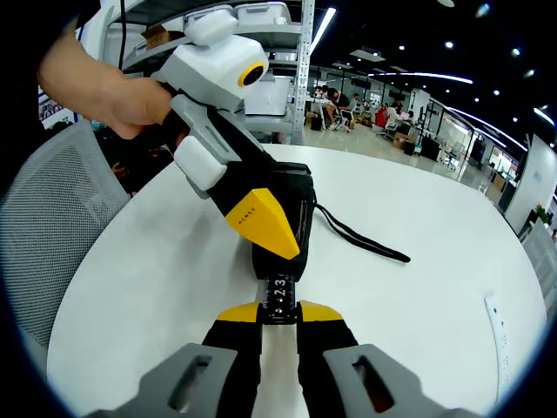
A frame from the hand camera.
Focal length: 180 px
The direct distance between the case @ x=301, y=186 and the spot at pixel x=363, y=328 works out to 0.13 m.
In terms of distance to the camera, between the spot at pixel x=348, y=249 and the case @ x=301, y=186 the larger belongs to the spot at pixel x=348, y=249.
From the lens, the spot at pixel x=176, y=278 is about 0.15 m away.
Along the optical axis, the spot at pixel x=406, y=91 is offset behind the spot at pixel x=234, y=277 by 3.78 m.
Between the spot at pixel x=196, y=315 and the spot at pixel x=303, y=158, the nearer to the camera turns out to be the spot at pixel x=196, y=315.
